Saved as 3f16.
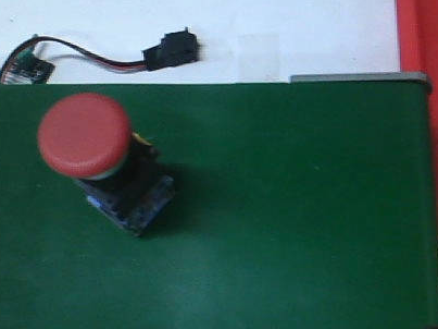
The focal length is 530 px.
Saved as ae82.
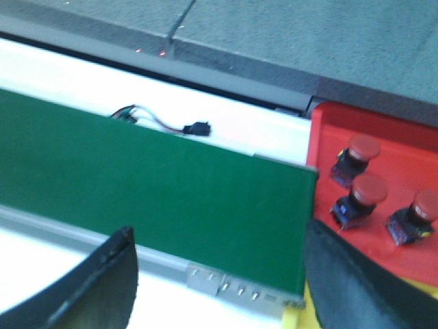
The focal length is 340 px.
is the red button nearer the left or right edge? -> right
